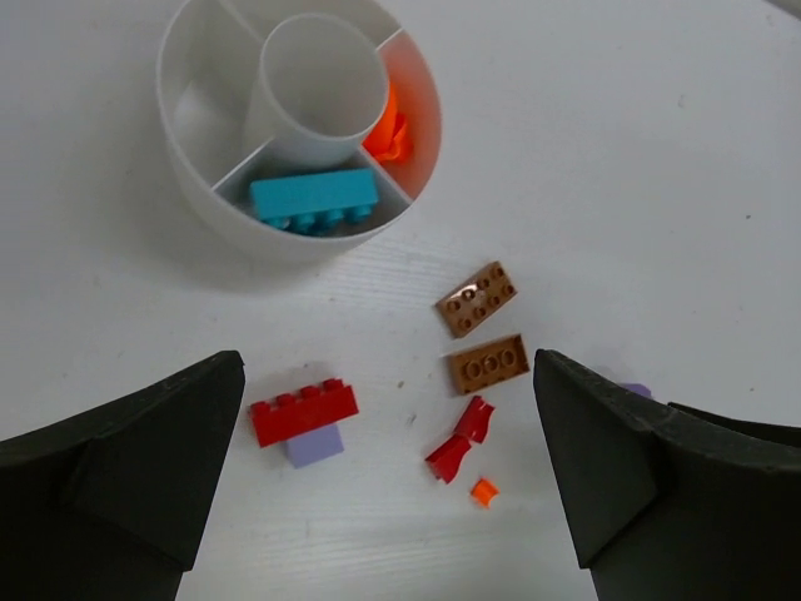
> I want to know how far the teal brick at (314, 199) is from the camera. I need it in m.
About 0.250 m from the camera.
> Estimate the actual length of the red brick at (303, 411). I need it in m.
Estimated 0.064 m.
> Looking at this photo, what's the depth of the red brick at (303, 411) in m?
0.297 m or so.
> How far is it from the teal brick at (314, 199) over to the red brick at (303, 411) in m?
That's roughly 0.128 m.
